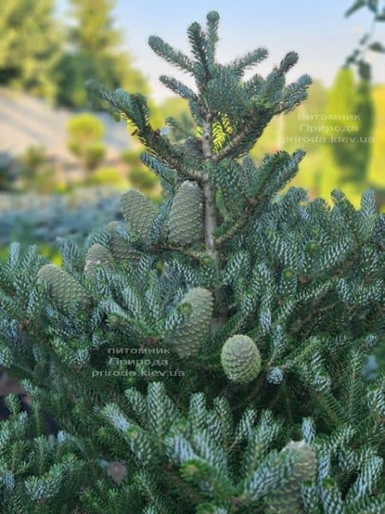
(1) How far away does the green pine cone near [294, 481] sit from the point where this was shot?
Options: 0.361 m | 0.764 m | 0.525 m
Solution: 0.764 m
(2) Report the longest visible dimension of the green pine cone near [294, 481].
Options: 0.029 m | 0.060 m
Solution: 0.060 m
